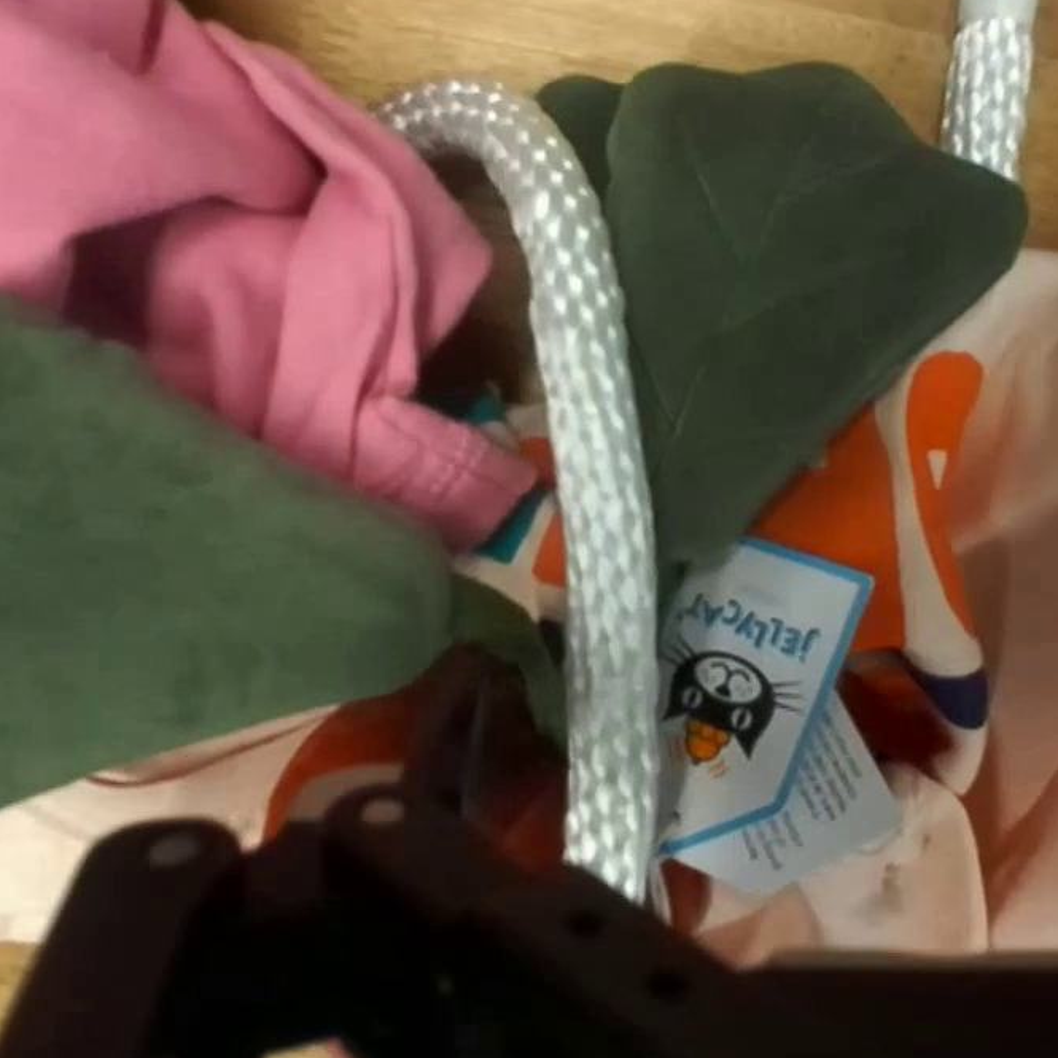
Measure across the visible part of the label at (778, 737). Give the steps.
Real span ≈ 5.4 cm
Edges: (778, 548), (778, 886)
Span in pixels = 886 − 548 = 338 px
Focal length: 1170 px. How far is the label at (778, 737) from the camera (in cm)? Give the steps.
Distance = focal length × real span ÷ span in pixels = 1170 × 5.4 ÷ 338 = 18.7 cm
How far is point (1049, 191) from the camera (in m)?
0.218
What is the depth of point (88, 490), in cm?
14.5
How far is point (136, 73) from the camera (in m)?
0.174
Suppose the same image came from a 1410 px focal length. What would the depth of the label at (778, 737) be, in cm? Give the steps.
Distance = focal length × real span ÷ span in pixels = 1410 × 5.4 ÷ 338 = 22.5 cm
